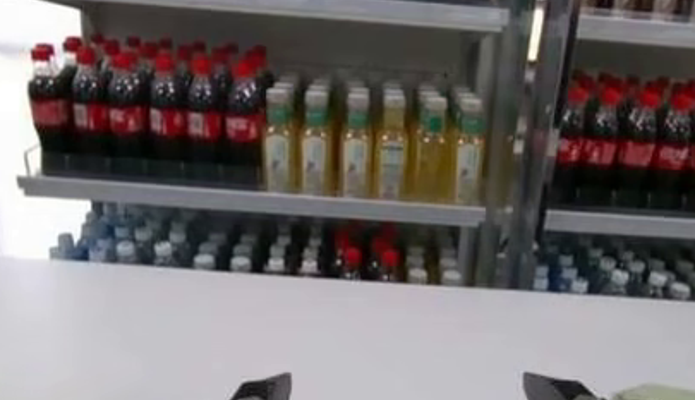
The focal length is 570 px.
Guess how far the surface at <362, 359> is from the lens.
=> 45.0 cm.
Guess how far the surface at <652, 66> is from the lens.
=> 134.2 cm.
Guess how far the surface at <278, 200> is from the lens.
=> 109.1 cm.
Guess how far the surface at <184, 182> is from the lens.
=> 111.4 cm.
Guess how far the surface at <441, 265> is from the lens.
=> 119.6 cm.
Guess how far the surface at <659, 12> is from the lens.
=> 104.1 cm.
